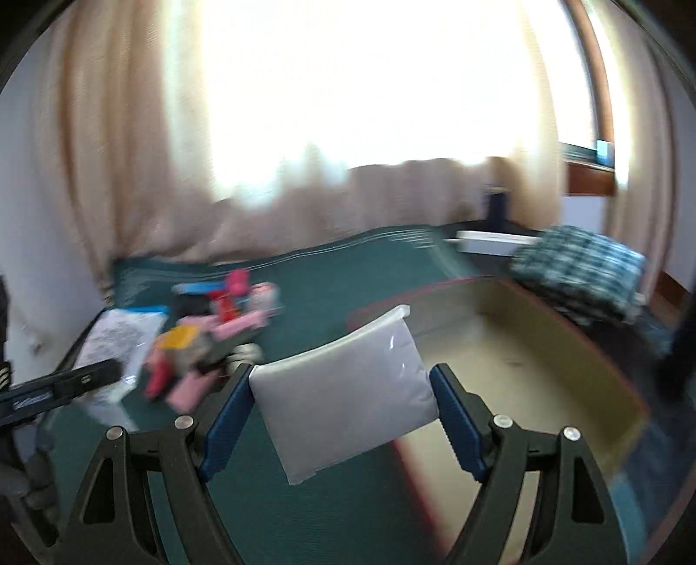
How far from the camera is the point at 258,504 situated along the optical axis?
0.516 feet

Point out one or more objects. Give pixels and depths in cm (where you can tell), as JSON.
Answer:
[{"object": "plain white pouch", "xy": [348, 387], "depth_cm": 9.9}, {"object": "checked cloth", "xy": [579, 270]}, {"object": "open red box", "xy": [522, 361], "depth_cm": 22.6}]

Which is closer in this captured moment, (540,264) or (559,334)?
(559,334)

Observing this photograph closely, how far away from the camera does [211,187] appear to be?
480 mm

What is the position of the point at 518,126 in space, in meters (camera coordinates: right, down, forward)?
(0.390, -0.376, 0.404)

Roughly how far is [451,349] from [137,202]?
0.649 metres

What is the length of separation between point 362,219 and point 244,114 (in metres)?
0.340

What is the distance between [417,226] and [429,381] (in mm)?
508

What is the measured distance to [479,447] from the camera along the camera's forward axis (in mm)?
61

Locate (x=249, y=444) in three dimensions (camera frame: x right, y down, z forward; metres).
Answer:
(-0.087, 0.139, 0.210)

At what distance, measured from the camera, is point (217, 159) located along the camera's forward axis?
0.446m

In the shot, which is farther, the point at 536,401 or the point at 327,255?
the point at 327,255

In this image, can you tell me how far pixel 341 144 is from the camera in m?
0.459

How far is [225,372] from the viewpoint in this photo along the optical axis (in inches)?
10.78

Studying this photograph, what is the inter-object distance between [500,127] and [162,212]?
0.800 metres

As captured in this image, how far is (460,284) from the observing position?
277 mm

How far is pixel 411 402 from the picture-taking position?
0.098 meters

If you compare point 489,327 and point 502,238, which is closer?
point 489,327
